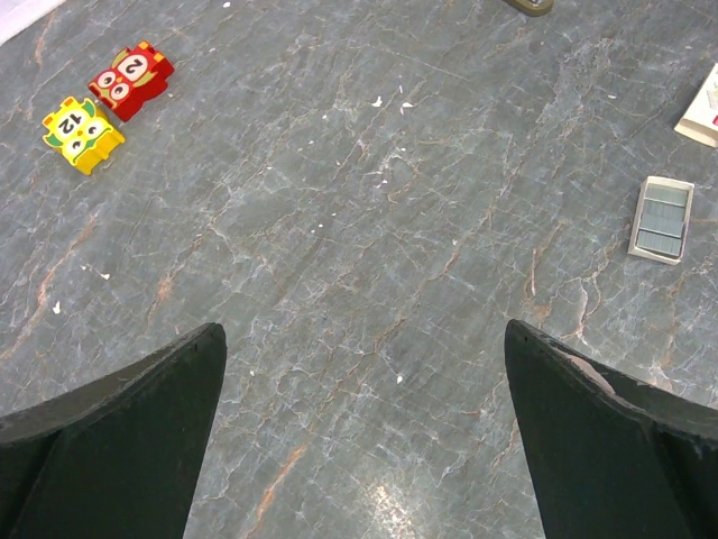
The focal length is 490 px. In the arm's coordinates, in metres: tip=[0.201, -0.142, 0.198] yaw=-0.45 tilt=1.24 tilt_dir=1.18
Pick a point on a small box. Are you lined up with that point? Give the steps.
Small box: pixel (706, 122)
Going straight down, the gripper lands at: (420, 395)
Gap right in the picture: about 0.208 m
Gap up in the picture: about 0.175 m
Picture right, in the arm's axes = (cos(yaw), sin(yaw)) = (cos(-0.45), sin(-0.45)) = (0.900, -0.435)
Picture up, in the arm's axes = (-sin(yaw), cos(yaw)) = (0.435, 0.900)
Move = gap right * picture right + gap up * picture up = 0.208 * (0.900, -0.435) + 0.175 * (0.435, 0.900) = (0.263, 0.067) m
New position = tip + move = (0.201, -0.142) + (0.263, 0.067) = (0.464, -0.075) m
Length of the move = sqrt(0.263^2 + 0.067^2) = 0.271 m
Lined up (within 0.02 m)? 0.271 >= 0.02, so no
